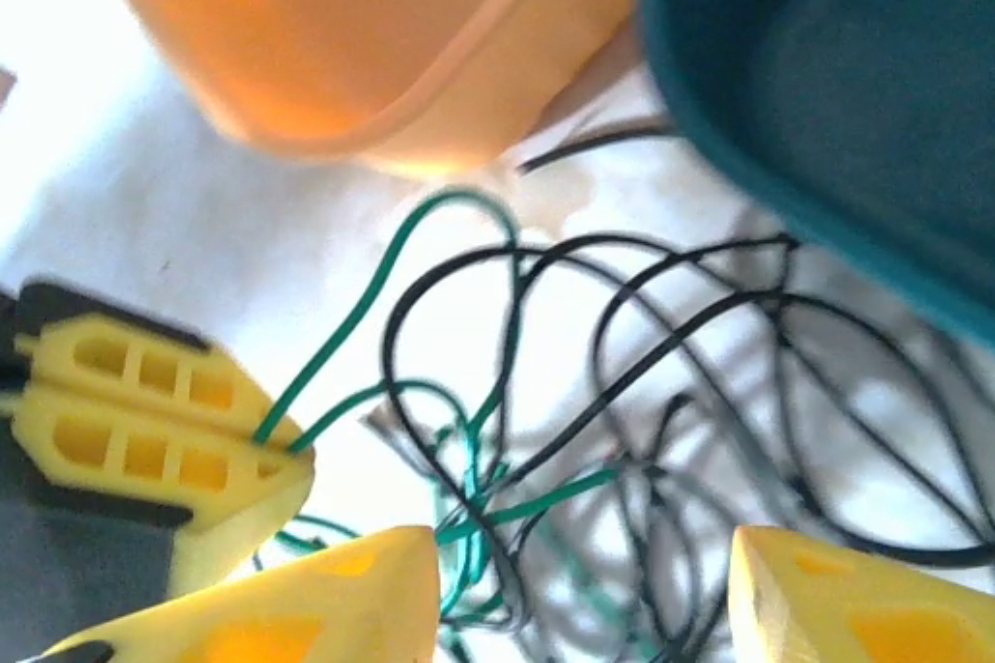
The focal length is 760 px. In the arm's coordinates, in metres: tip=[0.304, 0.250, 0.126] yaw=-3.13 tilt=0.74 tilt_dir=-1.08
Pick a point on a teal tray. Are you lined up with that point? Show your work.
Teal tray: at (920, 16)
Going straight down, the gripper lands at: (752, 487)
Error right in the picture ≈ 0.050 m
Error up in the picture ≈ 0.118 m
Picture right, in the arm's axes = (cos(yaw), sin(yaw)) = (cos(-3.13), sin(-3.13)) = (-1.000, -0.012)
Picture up, in the arm's axes = (-sin(yaw), cos(yaw)) = (0.012, -1.000)
Move = error right · picture right + error up · picture up = 0.050 · (-1.000, -0.012) + 0.118 · (0.012, -1.000) = (-0.049, -0.119) m
Target = tip + move = (0.304, 0.250) + (-0.049, -0.119) = (0.255, 0.131) m
Length of the move = √((-0.049)² + (-0.119)²) = 0.129 m
Lined up (within 0.02 m)? 0.129 ≥ 0.02, so no
